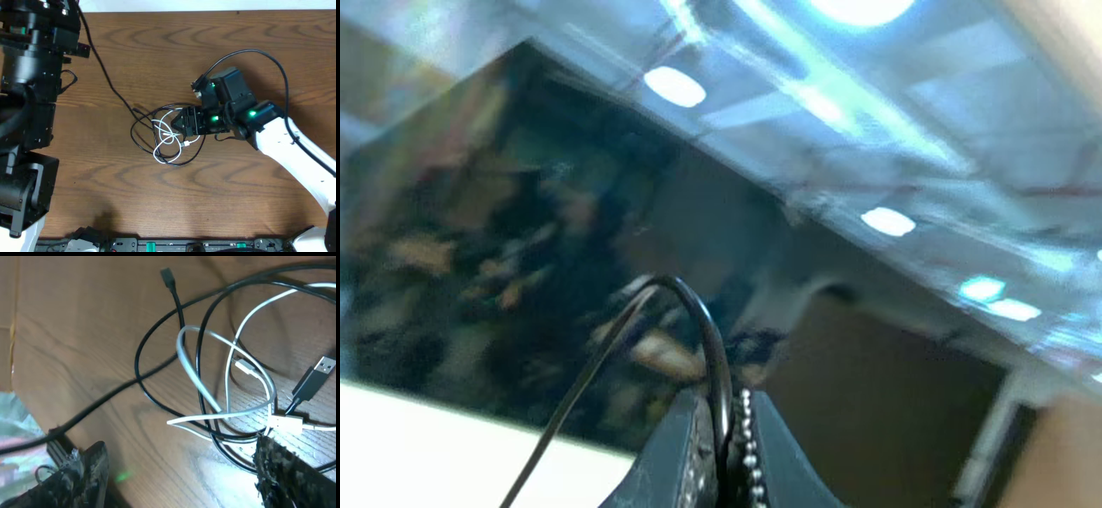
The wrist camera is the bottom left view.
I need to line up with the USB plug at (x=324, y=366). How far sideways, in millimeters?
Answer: 119 millimeters right.
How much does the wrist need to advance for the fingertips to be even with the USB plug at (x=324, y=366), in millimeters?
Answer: Approx. 98 millimeters.
